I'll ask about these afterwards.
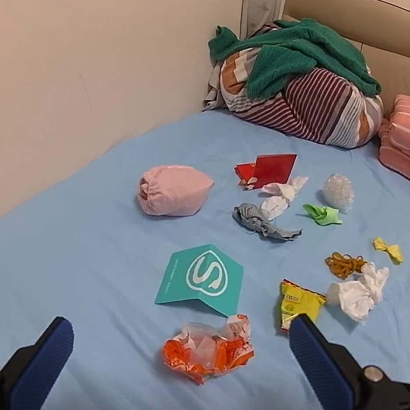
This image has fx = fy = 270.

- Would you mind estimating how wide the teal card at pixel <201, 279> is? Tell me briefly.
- About 107 mm.
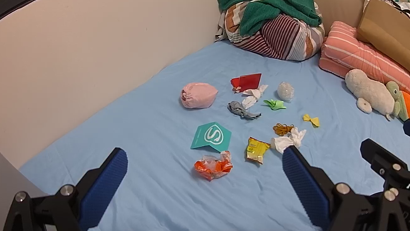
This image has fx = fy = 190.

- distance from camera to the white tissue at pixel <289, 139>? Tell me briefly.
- The depth is 505 mm.
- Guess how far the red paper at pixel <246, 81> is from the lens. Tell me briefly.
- Roughly 701 mm.
